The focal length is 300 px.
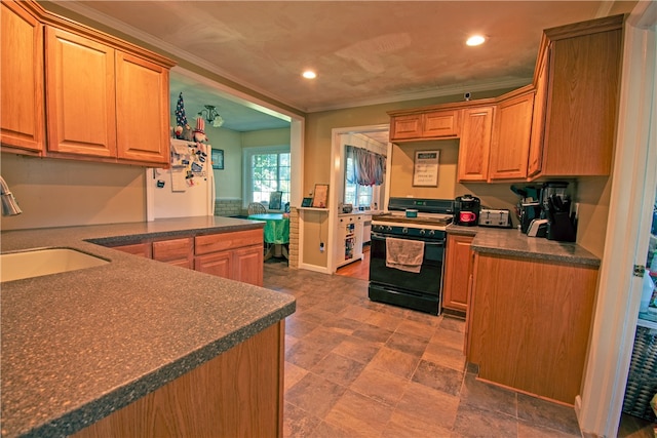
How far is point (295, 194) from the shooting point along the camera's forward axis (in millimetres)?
4637

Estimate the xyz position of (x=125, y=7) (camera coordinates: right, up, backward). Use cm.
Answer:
(-143, 150, -210)

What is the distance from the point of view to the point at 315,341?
246 centimetres

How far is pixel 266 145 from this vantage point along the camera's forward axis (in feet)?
20.4

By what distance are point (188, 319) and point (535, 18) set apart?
279 centimetres

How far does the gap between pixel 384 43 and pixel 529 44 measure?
118cm

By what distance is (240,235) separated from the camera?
2.77 metres

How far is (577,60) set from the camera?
167 cm

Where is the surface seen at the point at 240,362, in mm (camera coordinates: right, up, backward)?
(-215, -352, -728)

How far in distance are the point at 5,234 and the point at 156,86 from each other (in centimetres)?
139

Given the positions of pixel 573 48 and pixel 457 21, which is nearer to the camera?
pixel 573 48

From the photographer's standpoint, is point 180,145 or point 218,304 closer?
point 218,304

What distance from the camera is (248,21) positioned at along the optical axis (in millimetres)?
2211

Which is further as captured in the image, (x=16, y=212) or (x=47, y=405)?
(x=16, y=212)

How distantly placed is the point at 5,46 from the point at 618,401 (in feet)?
12.0

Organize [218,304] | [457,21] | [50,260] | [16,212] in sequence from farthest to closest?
1. [457,21]
2. [50,260]
3. [16,212]
4. [218,304]

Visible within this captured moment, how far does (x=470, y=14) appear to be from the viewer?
6.75ft

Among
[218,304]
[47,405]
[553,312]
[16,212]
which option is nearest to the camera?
[47,405]

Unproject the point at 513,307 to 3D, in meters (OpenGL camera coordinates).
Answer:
(1.17, -0.56, -1.87)

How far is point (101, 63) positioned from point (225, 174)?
169 inches

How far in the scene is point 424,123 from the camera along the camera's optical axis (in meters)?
3.33

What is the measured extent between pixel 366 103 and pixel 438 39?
165 centimetres

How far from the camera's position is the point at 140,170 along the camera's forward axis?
2.60 meters
